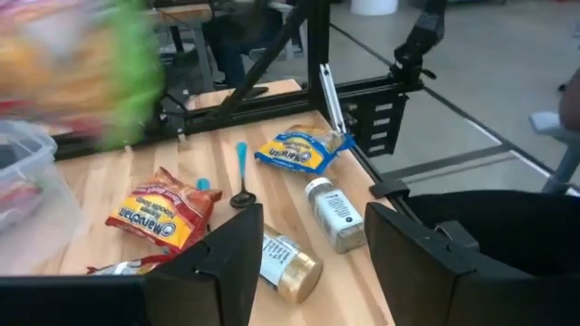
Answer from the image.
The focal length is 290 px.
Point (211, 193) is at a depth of 0.4 meters.
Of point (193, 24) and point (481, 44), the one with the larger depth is point (481, 44).
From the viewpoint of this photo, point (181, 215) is 0.4 meters away.
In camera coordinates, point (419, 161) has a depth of 1.9 meters.
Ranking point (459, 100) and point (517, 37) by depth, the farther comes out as point (517, 37).
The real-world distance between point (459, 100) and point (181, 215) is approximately 2.6 meters.
